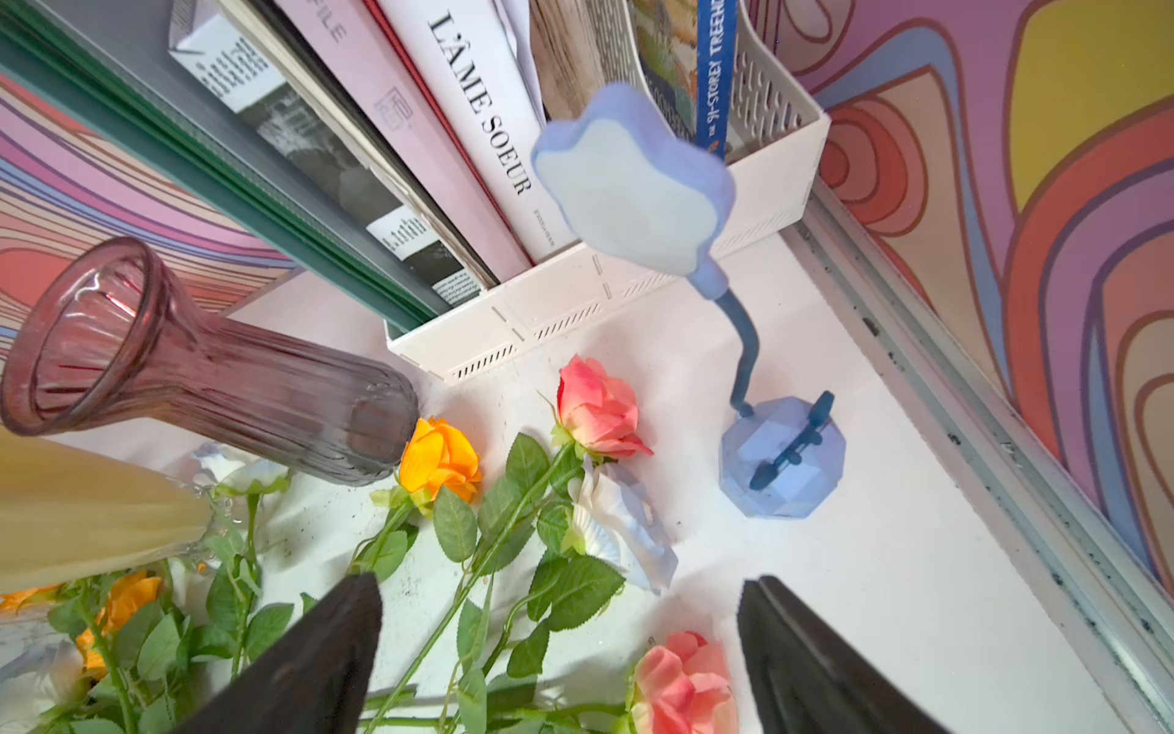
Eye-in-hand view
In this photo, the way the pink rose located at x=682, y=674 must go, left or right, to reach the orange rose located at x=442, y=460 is left.
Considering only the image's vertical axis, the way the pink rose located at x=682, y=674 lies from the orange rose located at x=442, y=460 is down.
